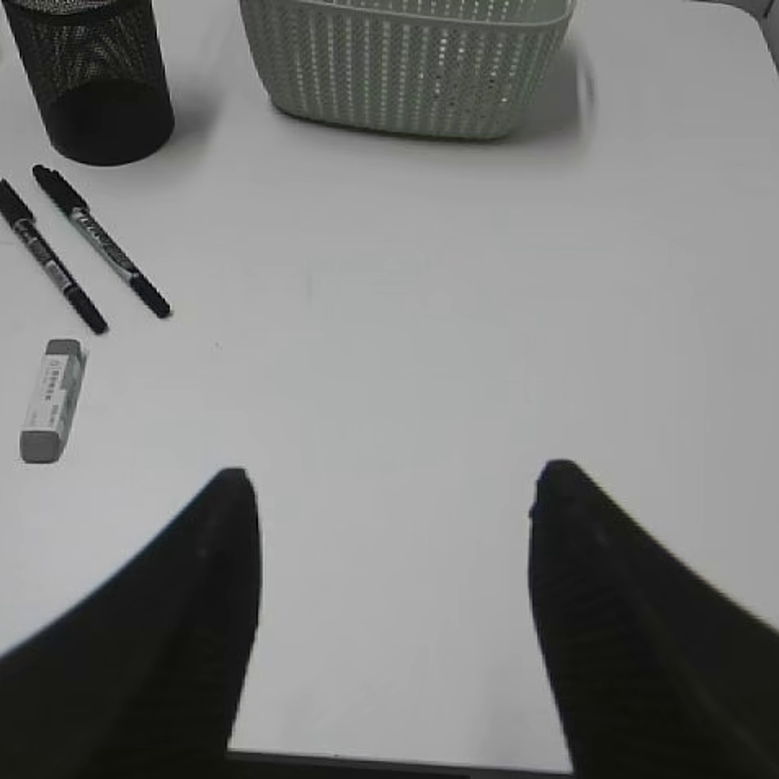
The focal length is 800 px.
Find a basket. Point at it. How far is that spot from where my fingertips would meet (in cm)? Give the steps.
Where the fingertips would meet: at (400, 530), depth ≈ 12.1 cm
Basket: at (405, 67), depth ≈ 46.3 cm
Ahead = object depth − fingertip depth = 46.3 − 12.1 = 34.2 cm
Right of the fingertips ≈ 0.0 cm
Down from the fingertips ≈ -19.5 cm
Distance = √(ahead² + right² + down²) = √(34.2² + 0.0² + (-19.5)²) = 39.4 cm
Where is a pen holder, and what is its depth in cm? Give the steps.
Pixel: (90, 72)
Edge pixels: (31, 89), (162, 62)
Apparent span = √((162 − 31)² + (89 − 62)²) = 134 px
Real span ≈ 7.3 cm
Depth = focal length × real span ÷ apparent span = 800 × 7.3 ÷ 134 = 43.6 cm
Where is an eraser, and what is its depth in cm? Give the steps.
Pixel: (53, 400)
Edge pixels: (37, 462), (70, 341)
Apparent span = √((70 − 37)² + (462 − 341)²) = 125 px
Real span ≈ 6.1 cm
Depth = focal length × real span ÷ apparent span = 800 × 6.1 ÷ 125 = 39.0 cm
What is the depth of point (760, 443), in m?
0.389
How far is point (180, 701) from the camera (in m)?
0.079
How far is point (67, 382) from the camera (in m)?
0.373
